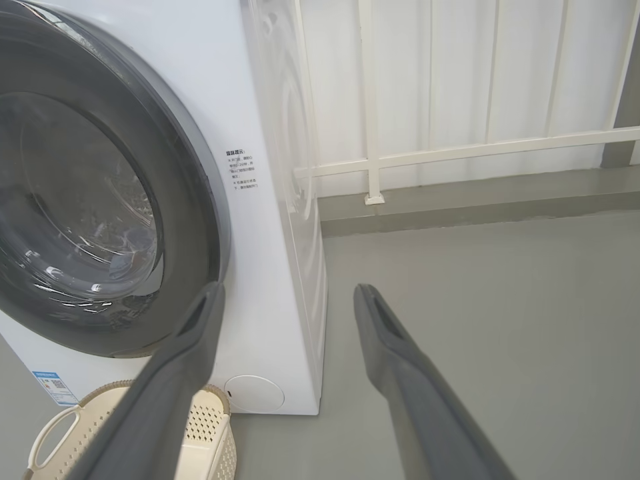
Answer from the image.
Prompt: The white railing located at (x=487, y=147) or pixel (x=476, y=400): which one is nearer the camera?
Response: pixel (x=476, y=400)

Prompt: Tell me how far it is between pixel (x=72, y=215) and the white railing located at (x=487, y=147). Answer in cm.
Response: 119.7

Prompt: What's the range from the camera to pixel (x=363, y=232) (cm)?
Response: 119.2

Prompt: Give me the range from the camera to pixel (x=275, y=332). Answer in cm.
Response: 48.6

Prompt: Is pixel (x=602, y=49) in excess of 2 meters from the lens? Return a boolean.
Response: False

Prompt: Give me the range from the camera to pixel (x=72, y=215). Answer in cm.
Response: 47.1

